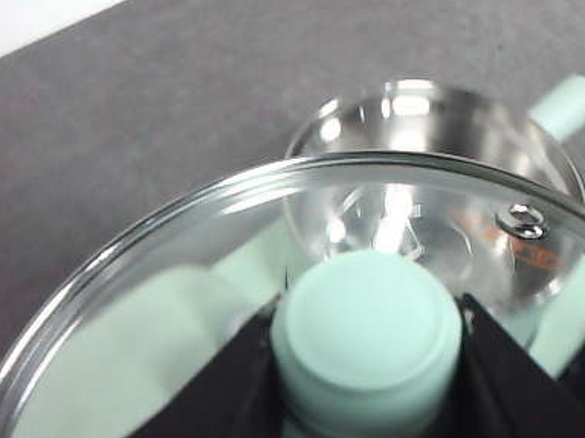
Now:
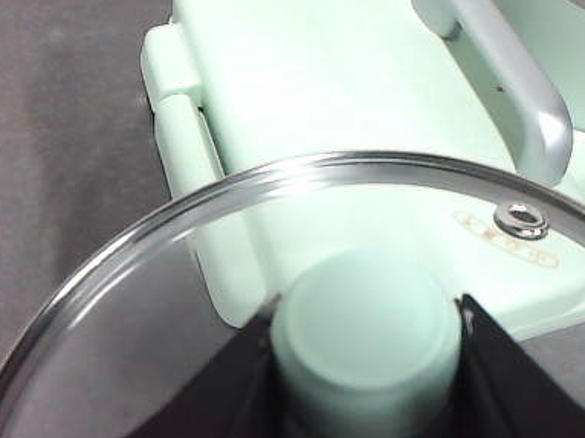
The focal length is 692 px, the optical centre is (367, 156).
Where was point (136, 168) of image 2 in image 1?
out of view
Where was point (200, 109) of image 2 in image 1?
out of view
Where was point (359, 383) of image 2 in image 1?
moved
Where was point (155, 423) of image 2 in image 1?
on the gripper
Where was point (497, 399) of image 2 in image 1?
on the gripper
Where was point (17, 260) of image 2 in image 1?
out of view
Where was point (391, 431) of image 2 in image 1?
moved
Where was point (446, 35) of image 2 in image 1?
hidden
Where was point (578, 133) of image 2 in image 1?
hidden
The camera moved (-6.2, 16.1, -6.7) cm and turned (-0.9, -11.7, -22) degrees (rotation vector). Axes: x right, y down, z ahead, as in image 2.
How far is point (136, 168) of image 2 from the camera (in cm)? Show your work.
Same point in image 1: out of view, so can't triangulate
Estimated depth ≈ 41.7 cm
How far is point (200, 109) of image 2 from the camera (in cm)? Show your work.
Same point in image 1: out of view, so can't triangulate
Estimated depth ≈ 36.9 cm
